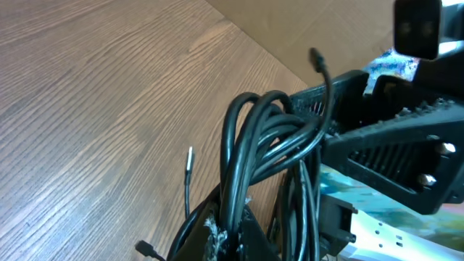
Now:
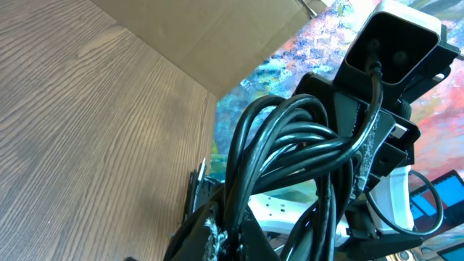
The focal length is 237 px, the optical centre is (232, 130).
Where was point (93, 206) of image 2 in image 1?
[189, 193]
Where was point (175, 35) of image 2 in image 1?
[279, 27]
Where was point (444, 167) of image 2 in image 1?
out of view
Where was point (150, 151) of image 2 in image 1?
hidden
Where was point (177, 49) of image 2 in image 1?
[280, 42]
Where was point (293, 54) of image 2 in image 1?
hidden
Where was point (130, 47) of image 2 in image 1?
[234, 41]
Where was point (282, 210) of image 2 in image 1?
[398, 244]
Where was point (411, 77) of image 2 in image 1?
moved
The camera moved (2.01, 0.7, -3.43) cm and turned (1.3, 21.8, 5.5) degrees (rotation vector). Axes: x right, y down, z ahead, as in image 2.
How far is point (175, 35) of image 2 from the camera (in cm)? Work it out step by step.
Same point in image 1: (279, 27)
Lens distortion: small
Corrected for the turn = (279, 27) rotated by (-1.3, -21.8, -5.5) degrees = (178, 33)
Shift in x = 178 - 175 = 3 px, too small to triangulate
Estimated depth: about 77.3 cm
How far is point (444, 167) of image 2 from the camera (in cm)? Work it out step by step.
Same point in image 1: out of view, so can't triangulate
Estimated depth: about 117.2 cm
